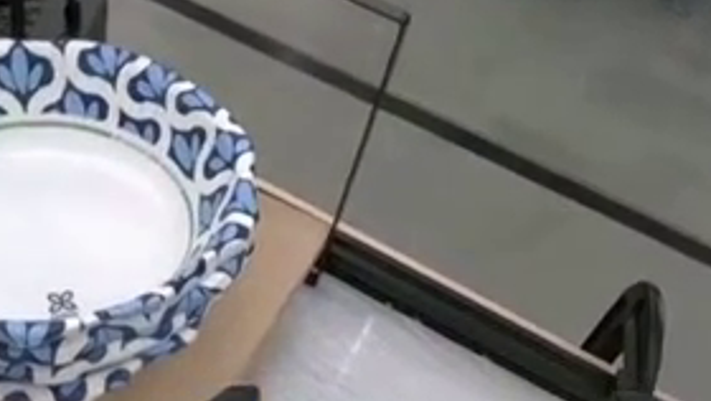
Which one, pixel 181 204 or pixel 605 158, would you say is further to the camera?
pixel 605 158

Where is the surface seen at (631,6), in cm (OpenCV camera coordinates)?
(90.6, -63.2, 273.6)

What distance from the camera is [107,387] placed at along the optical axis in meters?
0.31

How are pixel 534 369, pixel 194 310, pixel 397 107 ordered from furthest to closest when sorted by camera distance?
pixel 397 107, pixel 534 369, pixel 194 310

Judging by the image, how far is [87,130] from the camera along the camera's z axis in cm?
40.9

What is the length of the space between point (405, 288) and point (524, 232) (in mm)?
1390

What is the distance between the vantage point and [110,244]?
14.59 inches

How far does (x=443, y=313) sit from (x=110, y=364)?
0.733 ft

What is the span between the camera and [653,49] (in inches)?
101.16

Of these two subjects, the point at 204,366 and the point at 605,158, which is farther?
the point at 605,158

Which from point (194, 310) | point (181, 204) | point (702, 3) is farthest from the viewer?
point (702, 3)

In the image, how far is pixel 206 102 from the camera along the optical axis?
0.40 metres

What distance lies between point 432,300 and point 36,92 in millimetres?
243

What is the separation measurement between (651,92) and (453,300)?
2091 mm

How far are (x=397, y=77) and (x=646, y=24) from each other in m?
1.02

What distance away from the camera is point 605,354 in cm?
51.1

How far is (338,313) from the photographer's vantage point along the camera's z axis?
0.47 meters

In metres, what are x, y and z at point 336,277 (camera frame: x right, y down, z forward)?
(-0.011, 0.047, 0.491)

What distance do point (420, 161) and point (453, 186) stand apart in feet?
0.33

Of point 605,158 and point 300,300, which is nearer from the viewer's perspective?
point 300,300

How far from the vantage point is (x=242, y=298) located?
0.42 metres

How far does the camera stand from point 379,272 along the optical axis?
1.591 feet

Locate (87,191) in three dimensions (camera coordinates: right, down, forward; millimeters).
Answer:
(-127, -3, 389)
